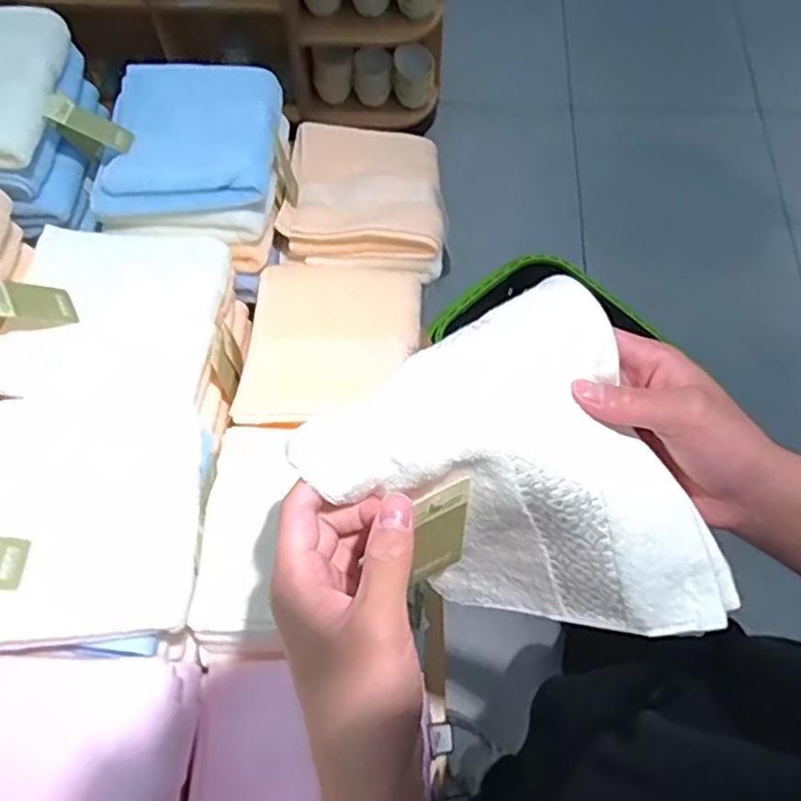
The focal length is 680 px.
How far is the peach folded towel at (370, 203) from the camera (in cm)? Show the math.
Edge pixels: (276, 218), (445, 218)
Actual span ≈ 18.8 cm
Apparent span = 445 − 276 = 169 px
Depth = focal length × actual span ÷ apparent span = 680 × 18.8 ÷ 169 = 75.6 cm
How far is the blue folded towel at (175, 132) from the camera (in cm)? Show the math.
Edge pixels: (97, 170), (273, 170)
Actual span ≈ 17.6 cm
Apparent span = 273 − 97 = 176 px
Depth = focal length × actual span ÷ apparent span = 680 × 17.6 ÷ 176 = 68.0 cm
